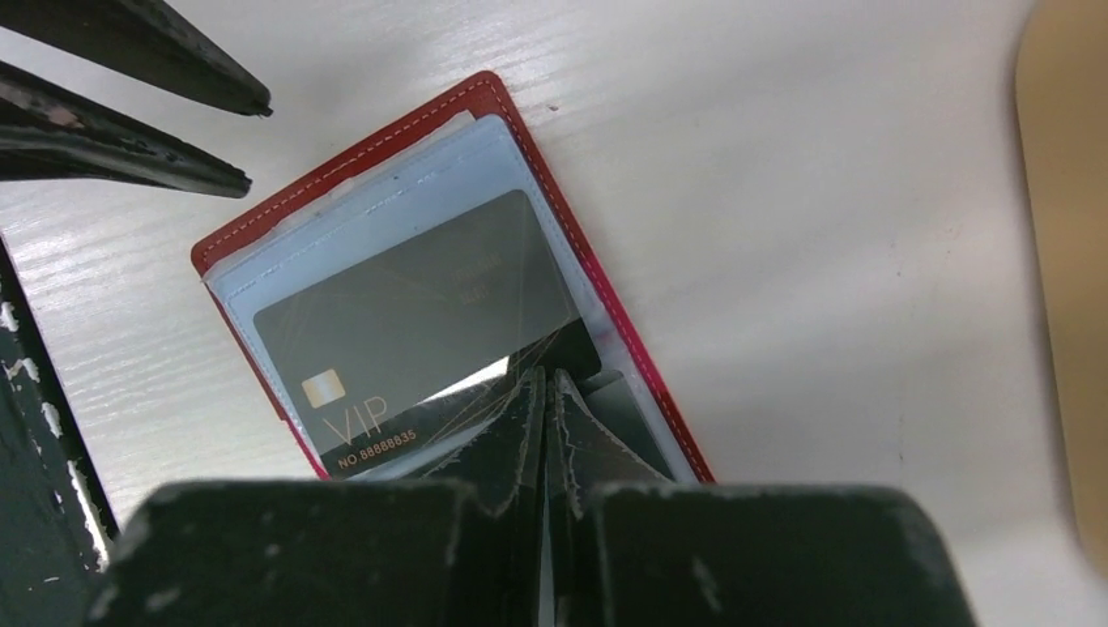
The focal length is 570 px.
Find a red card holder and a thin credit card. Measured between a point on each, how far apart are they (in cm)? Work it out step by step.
Red card holder: pixel (478, 94), depth ≈ 15.6 cm
Thin credit card: pixel (425, 314), depth ≈ 15.6 cm
Offset in the image plane ≈ 6.3 cm
Depth offset = 15.6 - 15.6 = 0.0 cm
Distance = sqrt(offset in the image plane^2 + depth offset^2) = sqrt(6.3^2 + 0.0^2) = 6.3 cm
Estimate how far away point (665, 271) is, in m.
0.159
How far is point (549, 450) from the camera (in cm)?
9.2
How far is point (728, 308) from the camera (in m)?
0.159
